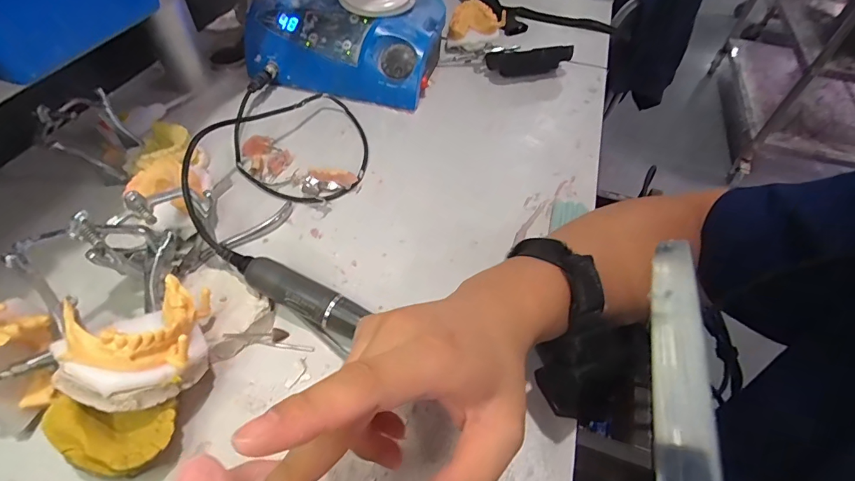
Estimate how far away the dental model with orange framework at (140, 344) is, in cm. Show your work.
Opposite edges: (50, 345), (207, 345)
Physical size ~ 9.5 cm
Size in the image = 207 - 50 = 157 px
Focal length ~ 420 px
Distance = focal length * physical size / size in the image = 420 * 9.5 / 157 = 25.4 cm
